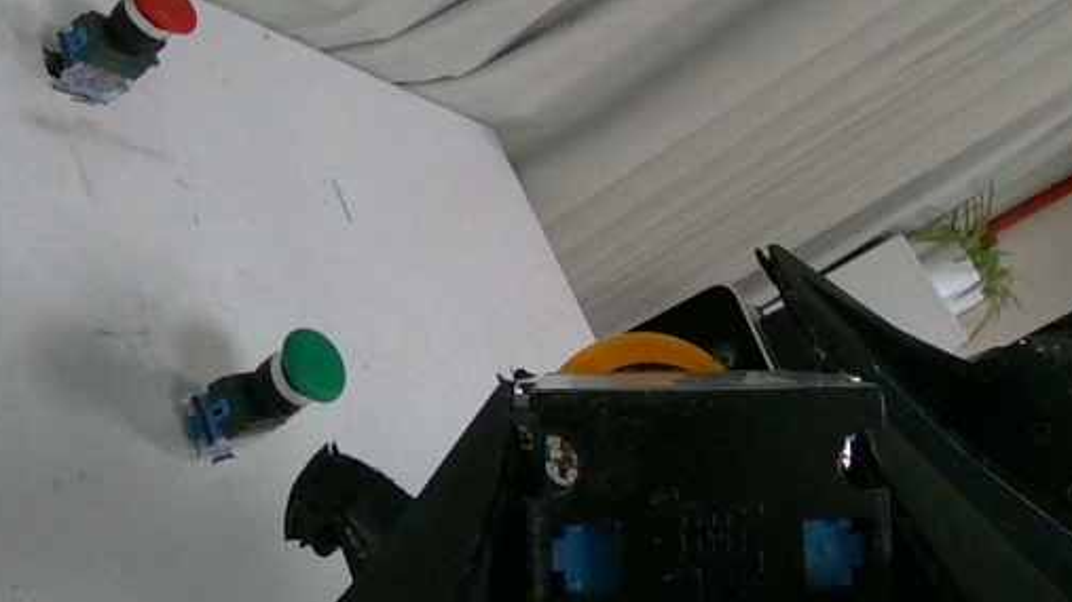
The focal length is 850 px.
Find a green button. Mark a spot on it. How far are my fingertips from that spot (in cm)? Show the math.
Where the fingertips would meet: at (668, 386), depth ~ 10.2 cm
Green button: at (313, 366), depth ~ 39.9 cm
Ahead = object depth - fingertip depth = 39.9 - 10.2 = 29.7 cm
Right of the fingertips ~ -14.2 cm
Down from the fingertips ~ 5.3 cm
Straight-line distance = sqrt(ahead**2 + right**2 + down**2) = sqrt(29.7**2 + (-14.2)**2 + 5.3**2) = 33.3 cm
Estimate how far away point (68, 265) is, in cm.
39.7
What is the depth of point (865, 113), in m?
1.299
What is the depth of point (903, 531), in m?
0.076
